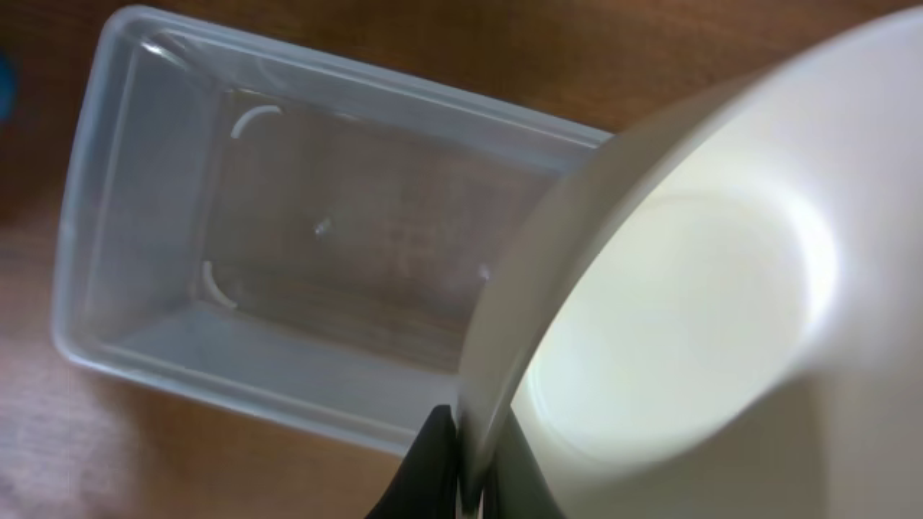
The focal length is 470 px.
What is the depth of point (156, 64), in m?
0.248
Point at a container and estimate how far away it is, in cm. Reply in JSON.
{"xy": [306, 188], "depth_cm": 32.7}
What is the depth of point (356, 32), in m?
0.316
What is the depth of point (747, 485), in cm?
13.3
